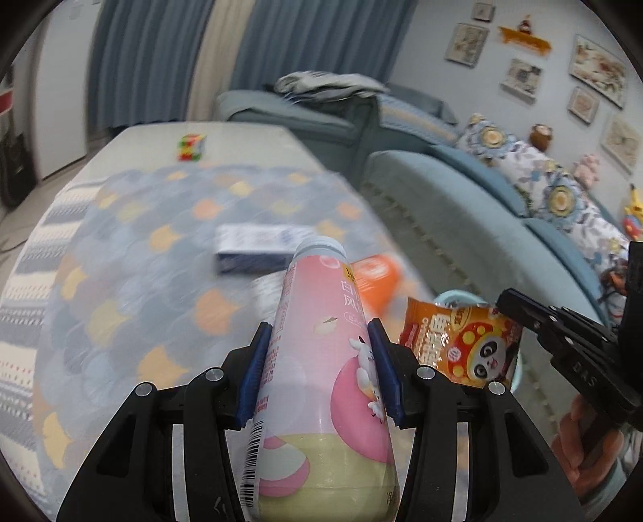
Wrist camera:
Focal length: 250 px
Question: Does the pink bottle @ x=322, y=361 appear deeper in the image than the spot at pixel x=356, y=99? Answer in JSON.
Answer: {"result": false}

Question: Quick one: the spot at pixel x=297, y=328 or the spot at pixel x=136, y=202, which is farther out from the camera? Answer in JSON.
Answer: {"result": "spot at pixel x=136, y=202"}

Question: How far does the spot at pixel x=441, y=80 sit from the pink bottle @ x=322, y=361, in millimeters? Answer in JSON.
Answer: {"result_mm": 2370}

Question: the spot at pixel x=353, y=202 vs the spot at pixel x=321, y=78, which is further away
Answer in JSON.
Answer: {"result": "spot at pixel x=321, y=78"}

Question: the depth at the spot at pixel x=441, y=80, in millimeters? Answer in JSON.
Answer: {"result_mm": 1479}

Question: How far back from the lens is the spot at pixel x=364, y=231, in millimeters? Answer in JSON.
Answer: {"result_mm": 447}

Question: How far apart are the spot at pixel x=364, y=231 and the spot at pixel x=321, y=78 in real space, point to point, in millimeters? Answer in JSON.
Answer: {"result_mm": 1345}

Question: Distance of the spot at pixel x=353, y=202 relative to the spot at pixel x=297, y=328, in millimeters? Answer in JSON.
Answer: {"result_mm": 458}

